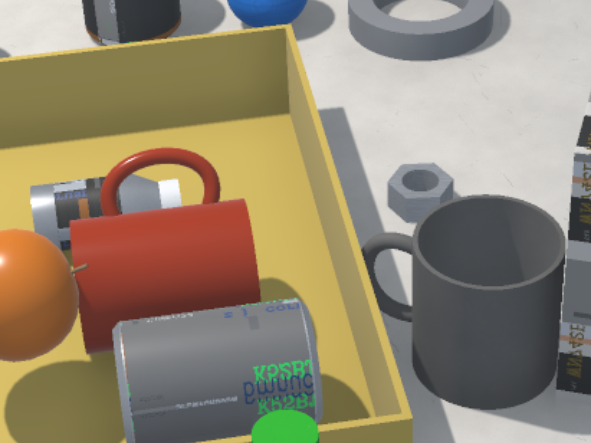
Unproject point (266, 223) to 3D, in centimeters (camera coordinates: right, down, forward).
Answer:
(-1.9, 0.1, 109.9)

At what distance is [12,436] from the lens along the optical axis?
0.951 meters

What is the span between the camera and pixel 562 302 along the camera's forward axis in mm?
916

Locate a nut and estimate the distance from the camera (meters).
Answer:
[417, 190], 1.121 meters

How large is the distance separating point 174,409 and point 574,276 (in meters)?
0.230

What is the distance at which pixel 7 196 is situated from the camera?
1.134 meters

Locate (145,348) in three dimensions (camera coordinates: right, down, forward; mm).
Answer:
(-81, 69, 897)

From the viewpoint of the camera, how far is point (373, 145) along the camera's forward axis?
116.9 cm

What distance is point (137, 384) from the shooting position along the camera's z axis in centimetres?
89.0

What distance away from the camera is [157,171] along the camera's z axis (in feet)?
3.773

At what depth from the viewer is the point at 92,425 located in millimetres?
955

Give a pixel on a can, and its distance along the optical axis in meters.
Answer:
[214,371], 0.894 meters

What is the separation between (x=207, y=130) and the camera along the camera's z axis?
118.8 centimetres
